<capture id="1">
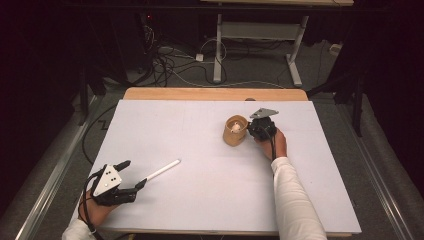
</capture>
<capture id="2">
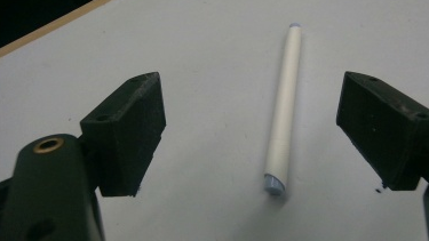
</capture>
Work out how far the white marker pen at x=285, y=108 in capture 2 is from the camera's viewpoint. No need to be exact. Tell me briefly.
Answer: About 17cm.
